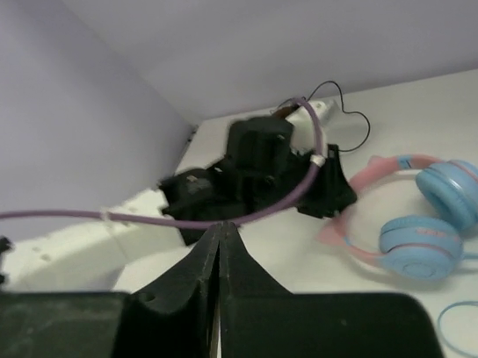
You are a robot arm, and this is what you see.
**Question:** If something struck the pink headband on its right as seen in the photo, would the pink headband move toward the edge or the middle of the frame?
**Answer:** the middle

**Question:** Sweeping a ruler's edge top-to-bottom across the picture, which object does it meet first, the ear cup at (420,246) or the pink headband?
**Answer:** the pink headband

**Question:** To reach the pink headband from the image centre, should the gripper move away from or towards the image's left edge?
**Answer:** away from

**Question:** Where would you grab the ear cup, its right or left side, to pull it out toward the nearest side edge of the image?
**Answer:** right

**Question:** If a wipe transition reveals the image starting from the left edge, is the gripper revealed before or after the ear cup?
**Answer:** before

